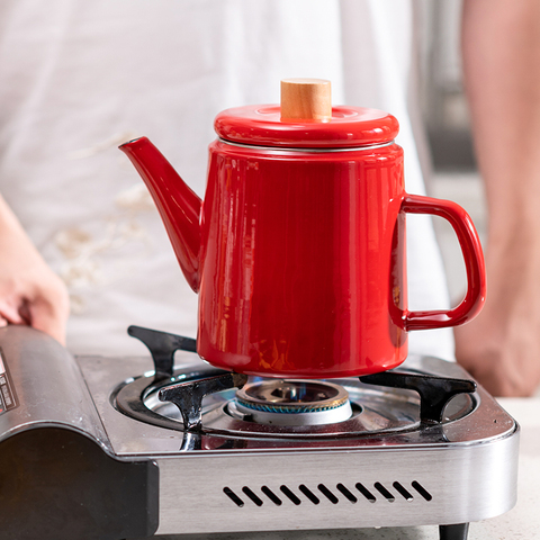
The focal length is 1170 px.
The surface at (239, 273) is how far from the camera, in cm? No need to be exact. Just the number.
66
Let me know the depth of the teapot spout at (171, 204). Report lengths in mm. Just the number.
713
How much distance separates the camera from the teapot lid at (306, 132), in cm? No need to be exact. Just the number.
64
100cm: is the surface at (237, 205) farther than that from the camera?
no
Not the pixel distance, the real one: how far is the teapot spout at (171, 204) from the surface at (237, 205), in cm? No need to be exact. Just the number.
7
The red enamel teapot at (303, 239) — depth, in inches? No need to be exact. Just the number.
26
